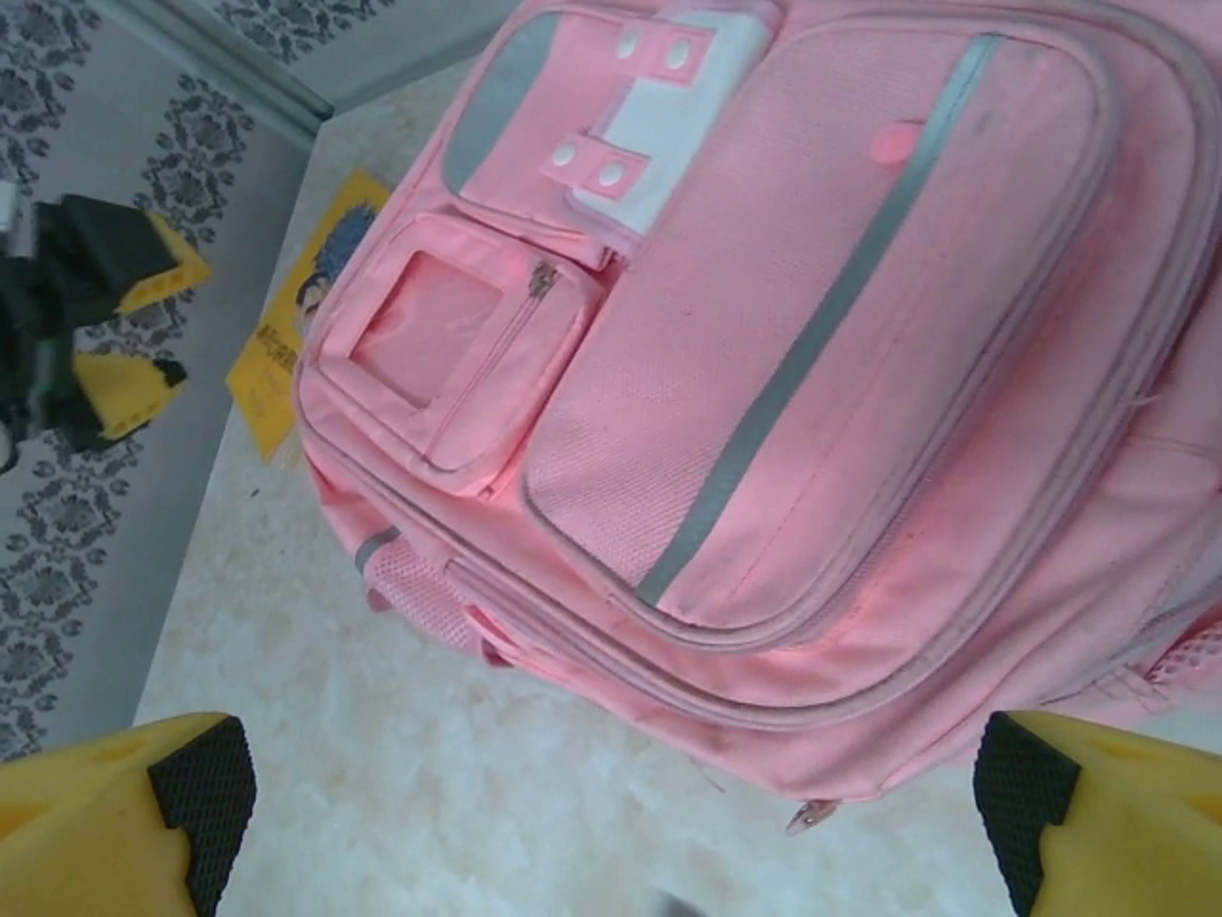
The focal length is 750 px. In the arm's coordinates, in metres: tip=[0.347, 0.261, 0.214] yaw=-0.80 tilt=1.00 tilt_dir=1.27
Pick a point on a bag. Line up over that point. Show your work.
Bag: at (804, 384)
Where the gripper would land: (934, 758)
Gap right in the picture ≈ -0.018 m
Gap up in the picture ≈ 0.109 m
Picture right, in the arm's axes = (cos(yaw), sin(yaw)) = (cos(-0.80), sin(-0.80)) = (0.697, -0.717)
Picture up, in the arm's axes = (-sin(yaw), cos(yaw)) = (0.717, 0.697)
Move = gap right × picture right + gap up × picture up = -0.018 × (0.697, -0.717) + 0.109 × (0.717, 0.697) = (0.066, 0.089) m
Target = tip + move = (0.347, 0.261) + (0.066, 0.089) = (0.413, 0.350) m
Length of the move = √(0.066² + 0.089²) = 0.111 m
Lined up to begin with (within 0.02 m)? 0.111 ≥ 0.02, so no
